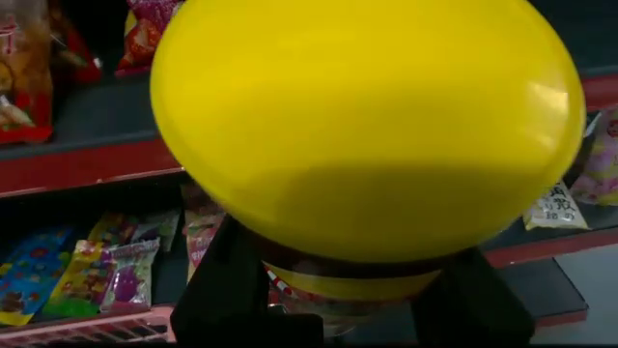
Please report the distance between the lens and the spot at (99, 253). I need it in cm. The spot at (99, 253) sits about 72.6cm away.
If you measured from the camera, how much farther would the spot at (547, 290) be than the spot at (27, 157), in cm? Approximately 66.5cm.
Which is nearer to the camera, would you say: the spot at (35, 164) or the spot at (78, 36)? The nearer one is the spot at (35, 164).
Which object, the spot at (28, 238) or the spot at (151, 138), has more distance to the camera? The spot at (28, 238) lies farther out.
